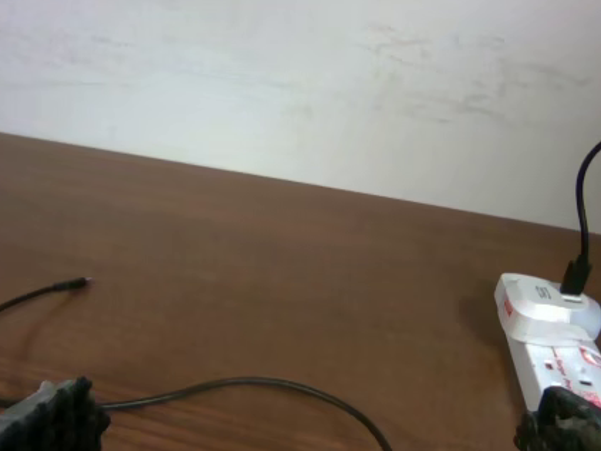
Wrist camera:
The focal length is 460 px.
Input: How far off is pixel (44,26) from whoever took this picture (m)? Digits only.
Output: 0.601
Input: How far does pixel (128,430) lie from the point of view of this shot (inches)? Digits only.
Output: 10.8
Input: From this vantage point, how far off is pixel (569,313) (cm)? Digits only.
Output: 33.2
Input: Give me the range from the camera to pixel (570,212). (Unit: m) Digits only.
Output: 0.597
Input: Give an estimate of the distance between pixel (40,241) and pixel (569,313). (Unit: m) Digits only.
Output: 0.461
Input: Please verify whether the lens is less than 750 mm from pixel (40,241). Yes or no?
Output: Yes
